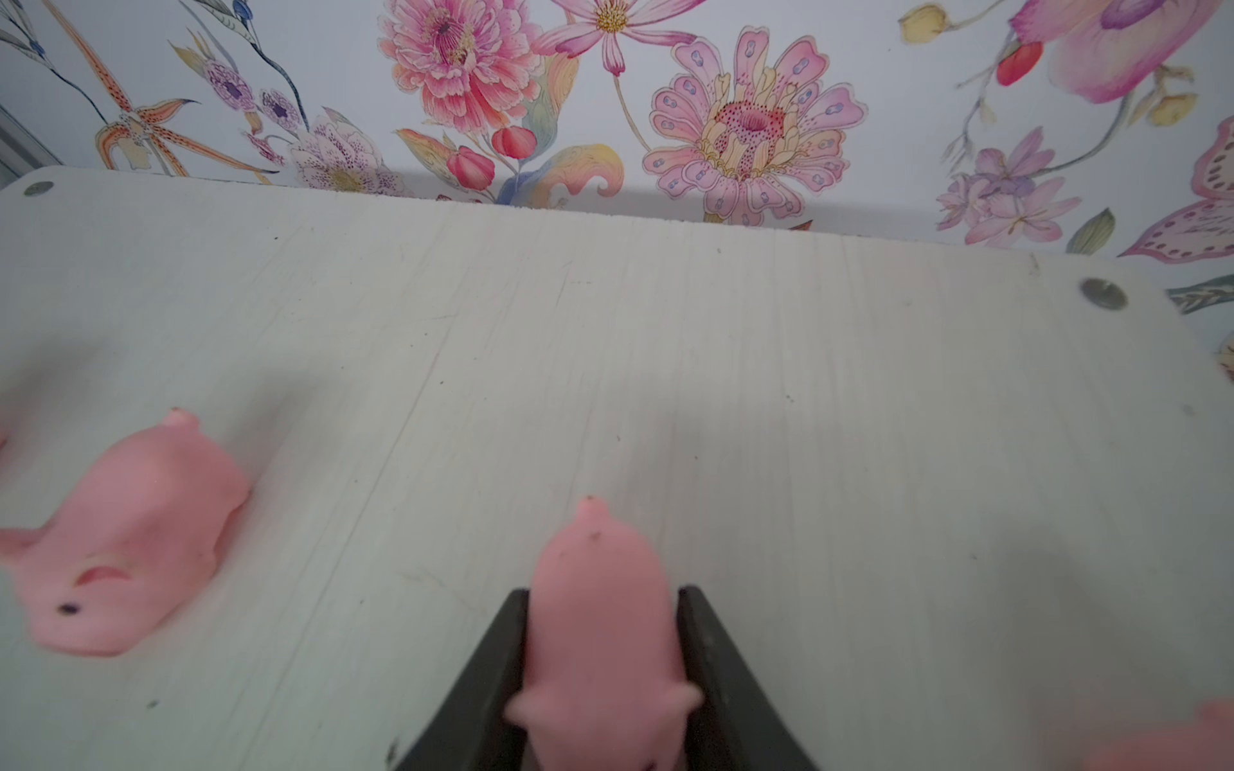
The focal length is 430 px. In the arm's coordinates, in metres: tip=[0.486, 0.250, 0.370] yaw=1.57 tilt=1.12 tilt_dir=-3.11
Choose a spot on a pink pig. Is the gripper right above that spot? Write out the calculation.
Pink pig: at (606, 700)
Where the gripper would land: (605, 615)
Gap right in the picture ≈ 0.001 m
Gap up in the picture ≈ -0.015 m
Picture right, in the arm's axes = (cos(yaw), sin(yaw)) = (cos(1.57), sin(1.57)) = (0.001, 1.000)
Picture up, in the arm's axes = (-sin(yaw), cos(yaw)) = (-1.000, 0.001)
Move = gap right * picture right + gap up * picture up = 0.001 * (0.001, 1.000) + (-0.015) * (-1.000, 0.001) = (0.015, 0.001) m
Target = tip + move = (0.486, 0.250) + (0.015, 0.001) = (0.501, 0.251) m
Distance to move = sqrt(0.015^2 + 0.001^2) = 0.015 m
Lined up (within 0.02 m)? 0.015 < 0.02, so yes
